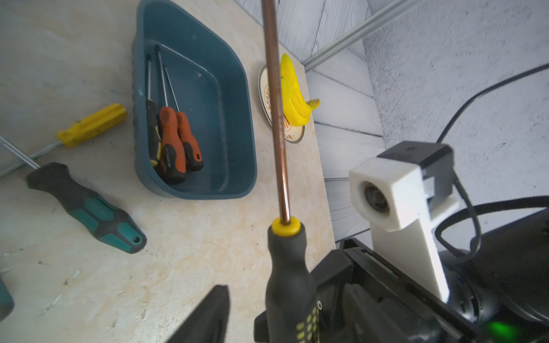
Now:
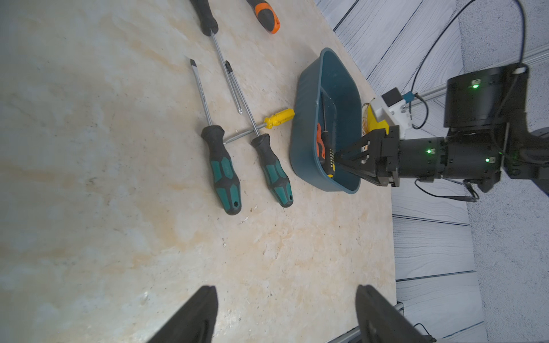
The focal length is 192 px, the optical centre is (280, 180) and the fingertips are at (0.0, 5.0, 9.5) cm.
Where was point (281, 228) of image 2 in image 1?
[145, 275]
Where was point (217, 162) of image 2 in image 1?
out of view
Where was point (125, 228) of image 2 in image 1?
out of view
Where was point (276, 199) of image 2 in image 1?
[114, 247]
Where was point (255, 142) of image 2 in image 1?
[34, 182]
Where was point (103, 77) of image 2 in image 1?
out of view
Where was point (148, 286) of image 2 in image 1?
out of view
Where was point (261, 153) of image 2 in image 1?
[55, 194]
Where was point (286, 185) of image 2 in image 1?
[119, 228]
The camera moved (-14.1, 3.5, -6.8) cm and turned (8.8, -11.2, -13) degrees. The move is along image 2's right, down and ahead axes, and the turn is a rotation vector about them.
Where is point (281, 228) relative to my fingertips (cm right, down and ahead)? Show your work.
In image 1: (145, 275)
Lens distortion: small
With the camera's turn undone = (145, 275) rotated by (-8.8, 11.2, 13) degrees = (168, 272)
Shift in x = 168 - 281 = -113 px
Pixels from centre = 168 - 280 = -112 px
Depth = (focal length * move right - pixels from centre * move ahead) / shift = (192 * (-14.1) - (-112) * (-6.8)) / (-113) = (-2707.2 - 761.6) / (-113) = -3468.8 / (-113) = 30.7 cm
Right of the camera ~ 0.2 cm
Down from the camera ~ 7.1 cm
Offset = (right, down, depth) - fingertips = (0.2, 7.1, 30.7) - (0.0, 5.0, 9.5) = (0.2, 2.1, 21.2) cm
If I closed now, would that point be between the fingertips? no
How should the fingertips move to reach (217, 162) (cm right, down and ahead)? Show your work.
In image 1: out of view, so can't triangulate
Estimated depth ~ 21.9 cm
Right of the camera ~ -7.2 cm
Down from the camera ~ -1.9 cm
Offset = (right, down, depth) - fingertips = (-7.2, -1.9, 21.9) - (0.0, 5.0, 9.5) = (-7.2, -6.9, 12.4) cm
If I closed now, would that point be between the fingertips? no
